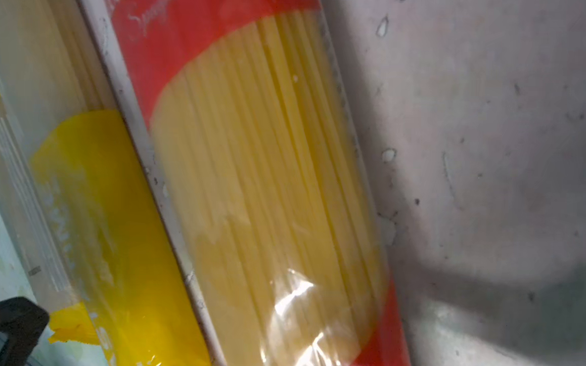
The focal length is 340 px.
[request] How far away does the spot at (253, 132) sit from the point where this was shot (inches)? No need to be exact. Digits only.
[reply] 4
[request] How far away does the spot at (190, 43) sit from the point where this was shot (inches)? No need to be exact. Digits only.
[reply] 4
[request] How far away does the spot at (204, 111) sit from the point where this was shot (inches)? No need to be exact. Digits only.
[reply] 4
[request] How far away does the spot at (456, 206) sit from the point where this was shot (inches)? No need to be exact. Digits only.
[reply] 4
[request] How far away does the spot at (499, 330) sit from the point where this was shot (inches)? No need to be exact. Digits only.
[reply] 4
